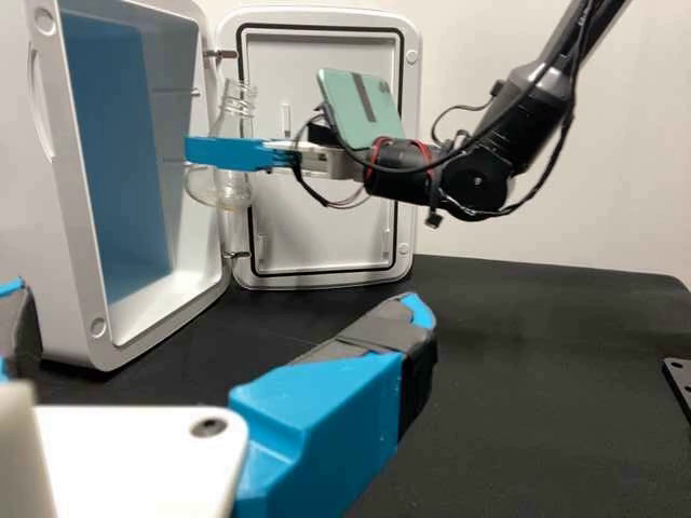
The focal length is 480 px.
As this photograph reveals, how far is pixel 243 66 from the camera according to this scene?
587mm

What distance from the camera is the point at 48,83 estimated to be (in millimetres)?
366

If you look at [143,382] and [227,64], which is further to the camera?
[227,64]

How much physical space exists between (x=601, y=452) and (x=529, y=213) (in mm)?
444

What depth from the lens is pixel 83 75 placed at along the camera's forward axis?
1.714ft

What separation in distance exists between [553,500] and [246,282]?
1.493ft

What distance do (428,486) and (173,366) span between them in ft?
0.917

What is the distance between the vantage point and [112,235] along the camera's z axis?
59.1cm

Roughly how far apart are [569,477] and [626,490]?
36 mm

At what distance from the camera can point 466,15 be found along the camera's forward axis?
681 millimetres

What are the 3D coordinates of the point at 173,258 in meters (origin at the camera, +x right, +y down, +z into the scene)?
(-0.232, -0.003, 0.662)

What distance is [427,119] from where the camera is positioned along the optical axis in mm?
739

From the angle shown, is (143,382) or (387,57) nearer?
(143,382)

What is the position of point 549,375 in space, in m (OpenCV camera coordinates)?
(0.200, 0.111, 0.473)

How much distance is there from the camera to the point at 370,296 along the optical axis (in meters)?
0.658

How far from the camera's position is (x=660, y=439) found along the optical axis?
0.384 m

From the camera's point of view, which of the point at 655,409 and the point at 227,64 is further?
the point at 227,64
